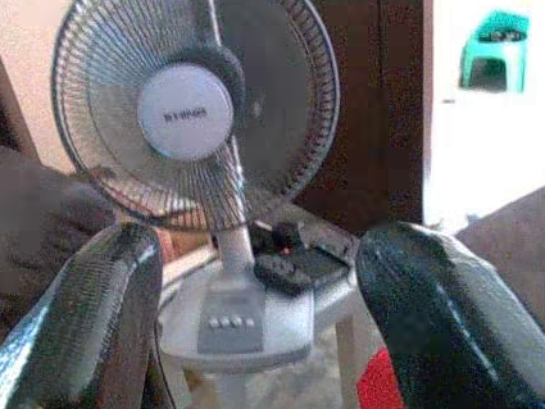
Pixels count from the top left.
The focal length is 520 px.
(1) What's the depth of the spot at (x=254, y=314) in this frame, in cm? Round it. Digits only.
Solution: 79
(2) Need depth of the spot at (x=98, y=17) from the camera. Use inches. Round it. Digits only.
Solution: 24
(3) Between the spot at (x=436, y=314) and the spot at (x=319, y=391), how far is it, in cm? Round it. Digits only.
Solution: 112
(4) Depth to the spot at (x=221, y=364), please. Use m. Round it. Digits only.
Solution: 0.75
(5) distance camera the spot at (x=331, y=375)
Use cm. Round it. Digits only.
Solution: 116
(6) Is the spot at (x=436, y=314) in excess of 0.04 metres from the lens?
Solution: Yes
